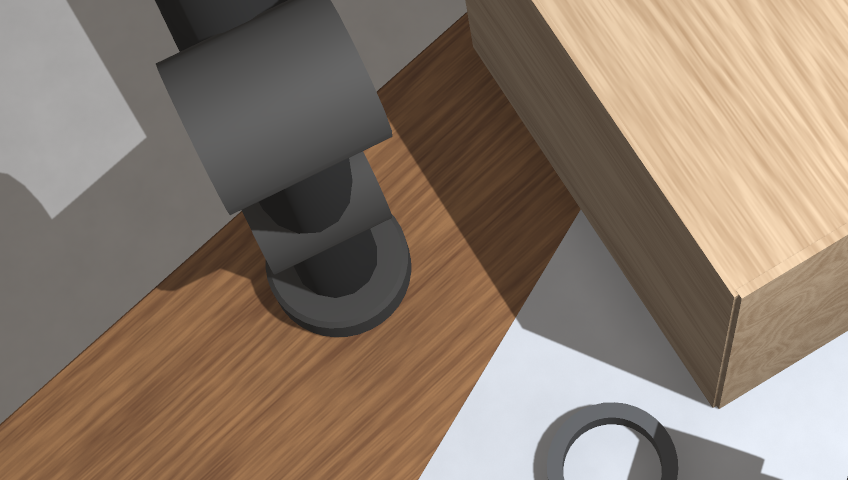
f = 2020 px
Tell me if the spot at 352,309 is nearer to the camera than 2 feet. no
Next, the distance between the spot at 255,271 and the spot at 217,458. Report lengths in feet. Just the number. 0.5
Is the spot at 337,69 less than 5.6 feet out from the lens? yes
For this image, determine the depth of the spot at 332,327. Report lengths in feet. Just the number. 5.2
